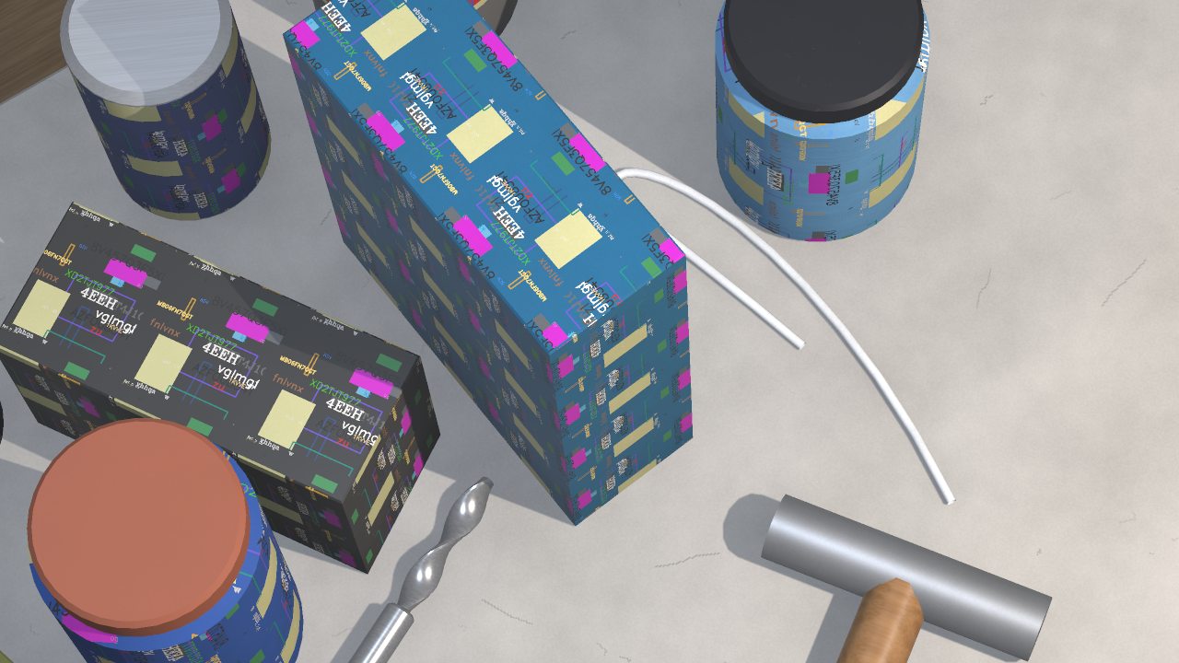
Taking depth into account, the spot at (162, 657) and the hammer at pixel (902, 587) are 0.29 m apart.
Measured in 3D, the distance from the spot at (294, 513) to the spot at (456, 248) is 0.17 m.
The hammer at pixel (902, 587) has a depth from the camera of 1.28 m.
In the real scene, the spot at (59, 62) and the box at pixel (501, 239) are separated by 0.90 m, point to point.
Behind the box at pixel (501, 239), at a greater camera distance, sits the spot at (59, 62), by 0.85 m.
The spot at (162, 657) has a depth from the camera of 1.19 m.
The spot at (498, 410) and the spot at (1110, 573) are 0.25 m apart.
